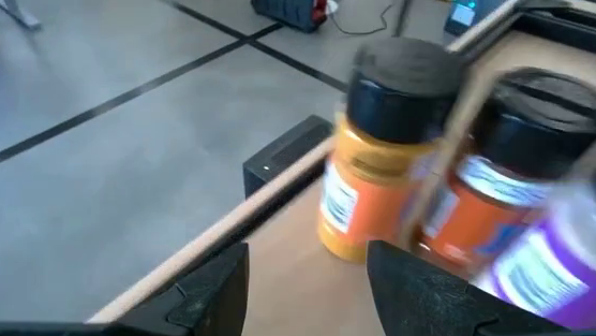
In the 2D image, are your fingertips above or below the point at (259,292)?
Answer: The fingertips appear above the point at (259,292) in the 2D image.
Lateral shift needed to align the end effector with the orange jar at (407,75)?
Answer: It's 3.8 cm right.
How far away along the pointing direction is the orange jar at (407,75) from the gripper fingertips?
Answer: Something like 3.5 cm.
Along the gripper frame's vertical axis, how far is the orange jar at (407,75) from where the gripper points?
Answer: Jog 5.4 cm up.
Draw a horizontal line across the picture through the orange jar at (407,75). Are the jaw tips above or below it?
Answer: The jaw tips appear below the orange jar at (407,75) in the picture.
